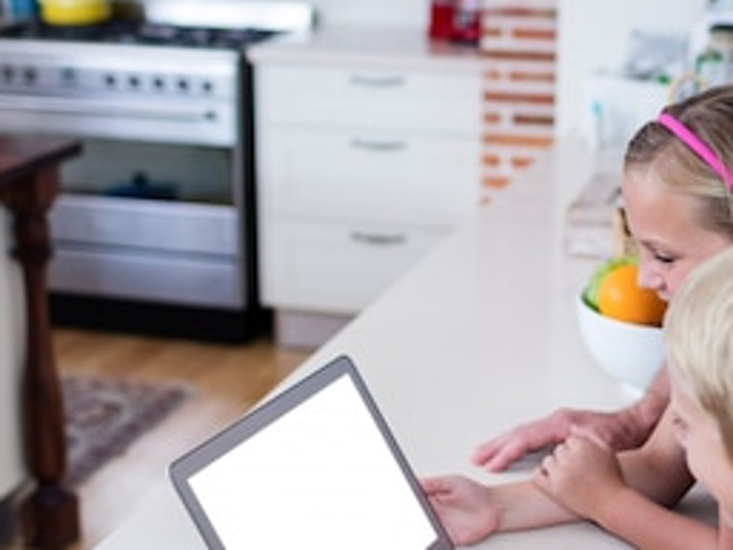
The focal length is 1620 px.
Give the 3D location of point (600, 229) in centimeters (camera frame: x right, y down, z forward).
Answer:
(39, -8, 267)

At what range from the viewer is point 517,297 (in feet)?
8.02

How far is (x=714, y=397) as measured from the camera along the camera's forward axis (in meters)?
1.09

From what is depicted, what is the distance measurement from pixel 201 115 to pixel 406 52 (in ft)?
2.08

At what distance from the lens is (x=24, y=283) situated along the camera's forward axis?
356 cm

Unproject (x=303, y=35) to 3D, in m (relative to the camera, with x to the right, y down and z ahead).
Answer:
(-0.19, -0.73, 5.00)

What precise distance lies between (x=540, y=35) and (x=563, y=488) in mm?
2768

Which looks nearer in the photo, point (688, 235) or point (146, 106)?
point (688, 235)

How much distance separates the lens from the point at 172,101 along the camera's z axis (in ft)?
15.7

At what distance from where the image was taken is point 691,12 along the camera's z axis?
3903 mm

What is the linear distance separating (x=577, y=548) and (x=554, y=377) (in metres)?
0.52

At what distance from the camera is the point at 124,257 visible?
4965mm

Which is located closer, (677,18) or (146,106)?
(677,18)

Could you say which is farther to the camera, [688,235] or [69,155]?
[69,155]

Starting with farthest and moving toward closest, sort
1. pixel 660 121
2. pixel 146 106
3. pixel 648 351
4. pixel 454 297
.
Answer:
1. pixel 146 106
2. pixel 454 297
3. pixel 648 351
4. pixel 660 121

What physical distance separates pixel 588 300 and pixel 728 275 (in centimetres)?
90

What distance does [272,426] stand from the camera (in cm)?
143

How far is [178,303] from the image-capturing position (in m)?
4.98

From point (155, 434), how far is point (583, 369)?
7.61 feet

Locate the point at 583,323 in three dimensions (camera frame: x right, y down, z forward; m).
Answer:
(0.27, 0.06, 1.98)

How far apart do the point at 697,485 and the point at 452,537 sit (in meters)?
0.32

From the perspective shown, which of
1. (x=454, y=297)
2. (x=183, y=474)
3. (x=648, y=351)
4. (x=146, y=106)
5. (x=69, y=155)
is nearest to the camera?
(x=183, y=474)

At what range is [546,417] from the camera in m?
1.88
